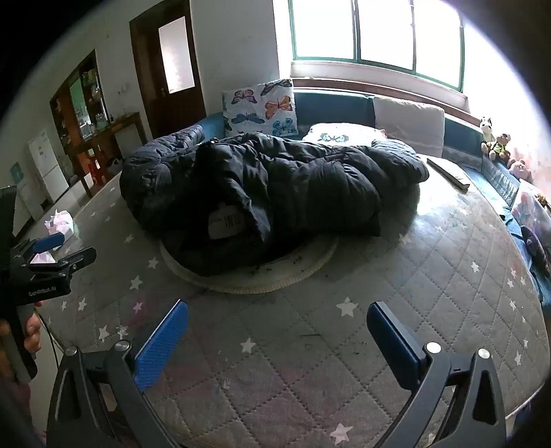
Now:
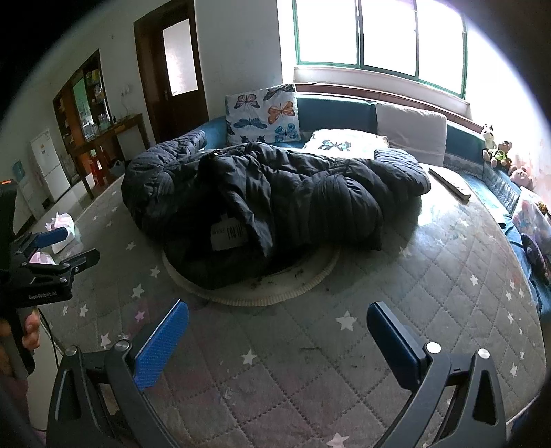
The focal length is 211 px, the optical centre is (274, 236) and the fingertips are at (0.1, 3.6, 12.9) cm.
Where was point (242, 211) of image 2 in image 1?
[239, 197]
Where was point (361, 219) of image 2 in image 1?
[360, 204]
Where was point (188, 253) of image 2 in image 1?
[186, 243]
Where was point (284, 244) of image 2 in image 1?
[282, 230]
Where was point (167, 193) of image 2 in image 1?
[165, 184]
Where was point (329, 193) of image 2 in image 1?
[326, 178]
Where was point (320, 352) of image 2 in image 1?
[320, 338]
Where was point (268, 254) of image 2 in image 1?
[266, 239]
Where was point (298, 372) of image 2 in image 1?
[298, 360]
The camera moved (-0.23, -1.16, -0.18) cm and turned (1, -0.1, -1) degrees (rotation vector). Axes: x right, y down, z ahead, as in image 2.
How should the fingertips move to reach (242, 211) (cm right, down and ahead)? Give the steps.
In image 1: (239, 197)
Lens distortion: small
Corrected for the turn = (239, 197) rotated by (-1, 0.1, 1) degrees = (240, 200)
Shift in y = 200 - 211 = -11 px
Pixels from centre = 200 - 236 = -36 px
Depth = (focal length · move down - pixels from centre · move ahead) / shift = (211 · (-1.16) - (-36) · (-0.18)) / (-11) = (-244.76 - 6.48) / (-11) = -251.24 / (-11) = 22.8 cm
Right of the camera = (x - centre x) · depth / focal length = (242 - 274) · 22.8 / 211 = -3.5 cm
Down from the camera = (y - centre y) · depth / focal length = (211 - 236) · 22.8 / 211 = -2.7 cm
Offset = (right, down, depth) - fingertips = (-3.5, -2.7, 22.8) - (0.1, 3.6, 12.9) = (-3.6, -6.3, 9.9) cm
Between the fingers? no
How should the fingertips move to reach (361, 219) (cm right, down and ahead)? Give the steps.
In image 1: (360, 204)
Lens distortion: too large to triangulate
Estimated depth ≈ 22.1 cm
Right of the camera ≈ 9.7 cm
Down from the camera ≈ -1.8 cm
Offset = (right, down, depth) - fingertips = (9.7, -1.8, 22.1) - (0.1, 3.6, 12.9) = (9.6, -5.4, 9.2) cm
Between the fingers? no
